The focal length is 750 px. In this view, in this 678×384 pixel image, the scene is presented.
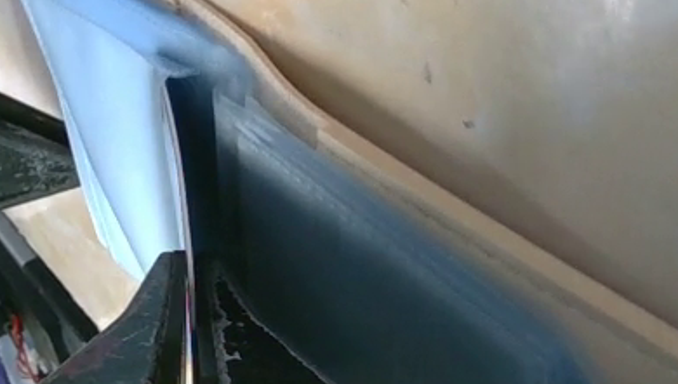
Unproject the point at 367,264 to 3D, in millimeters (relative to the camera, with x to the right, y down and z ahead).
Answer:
(4, 11, 118)

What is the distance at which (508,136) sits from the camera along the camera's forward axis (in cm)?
8.7

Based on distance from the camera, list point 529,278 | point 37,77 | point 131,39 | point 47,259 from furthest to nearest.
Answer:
point 47,259 > point 37,77 > point 131,39 > point 529,278

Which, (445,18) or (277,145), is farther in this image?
(277,145)

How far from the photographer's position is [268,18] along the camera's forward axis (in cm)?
11.1

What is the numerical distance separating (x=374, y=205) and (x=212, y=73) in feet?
0.133

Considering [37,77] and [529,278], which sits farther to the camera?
[37,77]

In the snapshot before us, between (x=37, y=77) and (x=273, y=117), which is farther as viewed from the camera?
(x=37, y=77)

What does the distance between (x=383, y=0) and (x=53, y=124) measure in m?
0.139

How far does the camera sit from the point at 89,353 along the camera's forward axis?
0.090m

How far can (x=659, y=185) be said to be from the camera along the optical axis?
0.075 metres

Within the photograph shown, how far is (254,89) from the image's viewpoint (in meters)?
0.122

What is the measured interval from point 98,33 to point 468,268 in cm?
10.2

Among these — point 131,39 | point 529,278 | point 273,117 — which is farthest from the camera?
point 131,39

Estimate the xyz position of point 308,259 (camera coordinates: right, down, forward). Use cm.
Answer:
(-0.6, 1.2, 13.2)

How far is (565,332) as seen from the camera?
9.4cm

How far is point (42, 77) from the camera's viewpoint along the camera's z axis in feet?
0.716

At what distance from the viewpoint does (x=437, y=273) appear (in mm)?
107

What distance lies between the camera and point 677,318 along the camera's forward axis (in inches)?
3.21

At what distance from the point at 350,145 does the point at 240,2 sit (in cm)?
2.9

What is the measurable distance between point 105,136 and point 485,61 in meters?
0.119

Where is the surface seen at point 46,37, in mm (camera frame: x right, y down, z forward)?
(-73, -38, 176)

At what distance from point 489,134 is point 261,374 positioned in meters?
0.038
